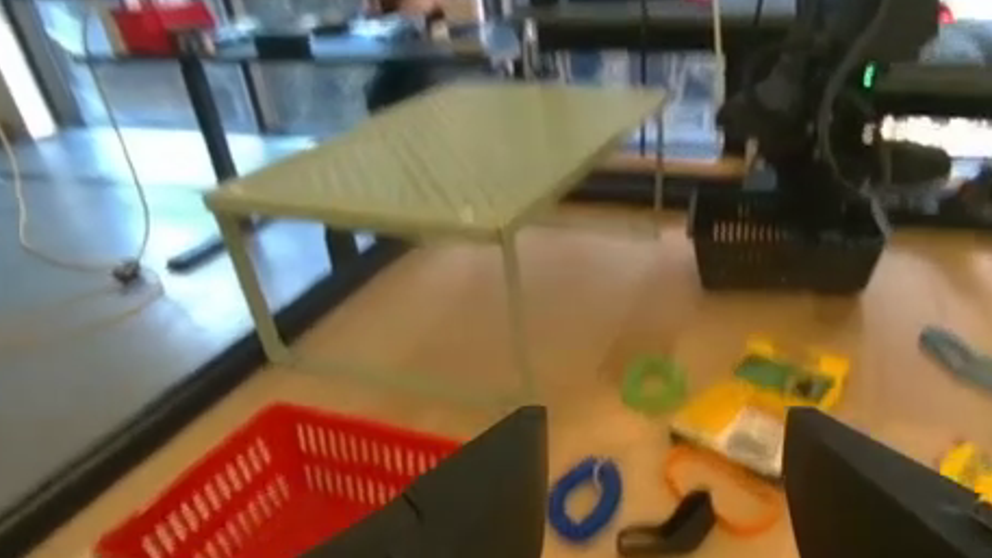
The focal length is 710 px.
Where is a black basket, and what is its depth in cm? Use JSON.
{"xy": [769, 248], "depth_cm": 54.3}
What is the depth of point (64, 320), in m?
2.285
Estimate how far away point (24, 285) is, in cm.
253.1
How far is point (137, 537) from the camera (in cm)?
31.3
